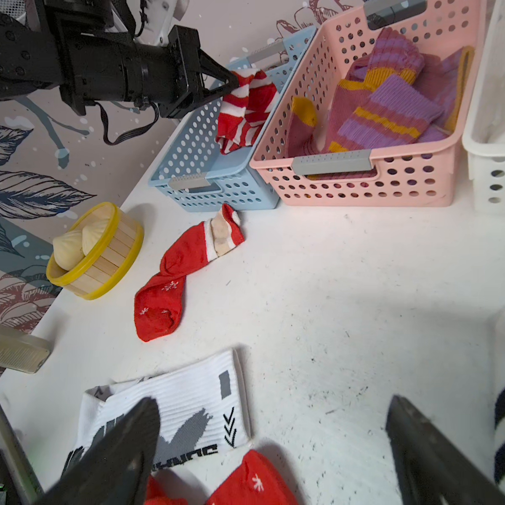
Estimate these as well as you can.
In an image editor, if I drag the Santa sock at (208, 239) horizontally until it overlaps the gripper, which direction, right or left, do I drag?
right
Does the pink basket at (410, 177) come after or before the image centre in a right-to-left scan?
before
